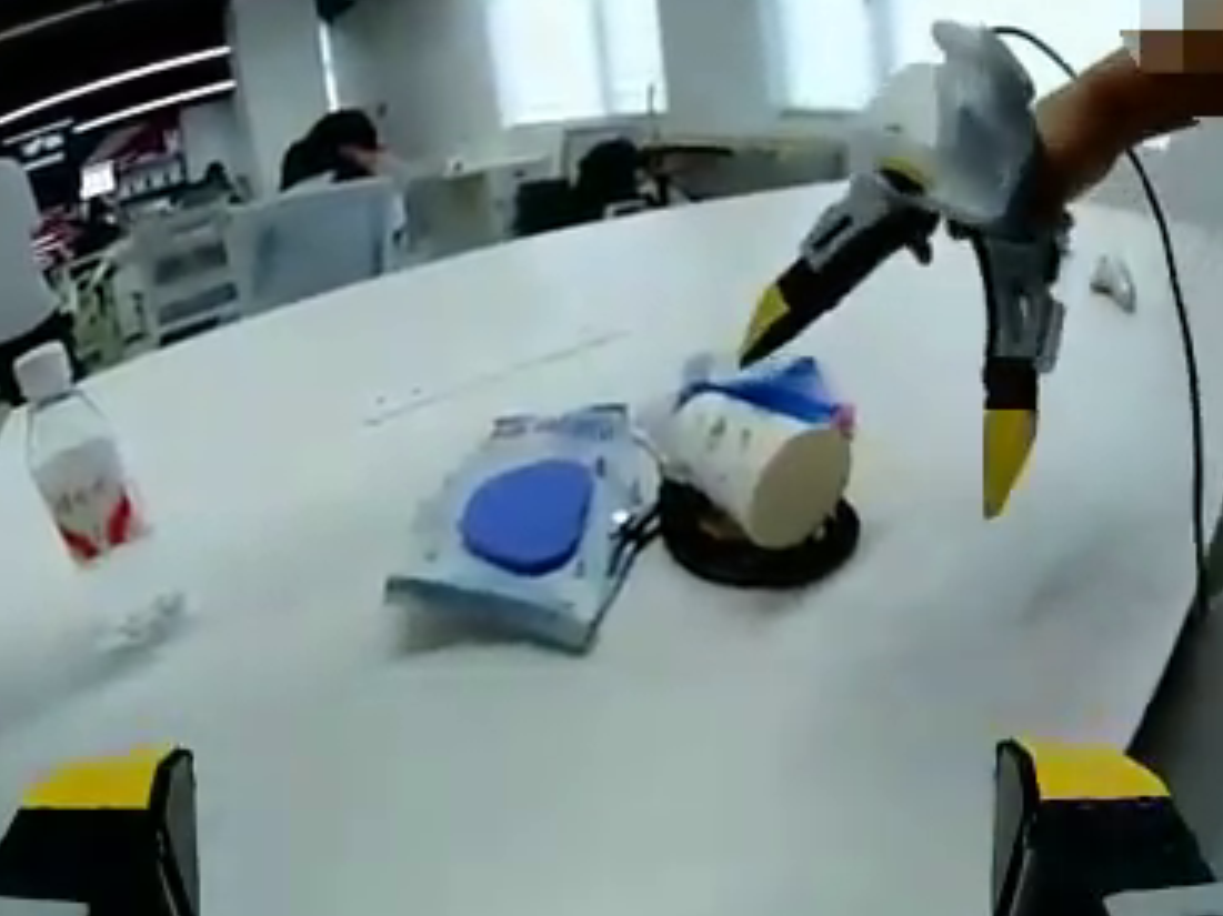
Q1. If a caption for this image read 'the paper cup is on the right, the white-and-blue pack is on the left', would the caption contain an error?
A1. No

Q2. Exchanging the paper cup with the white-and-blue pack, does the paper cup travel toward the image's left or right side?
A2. Left

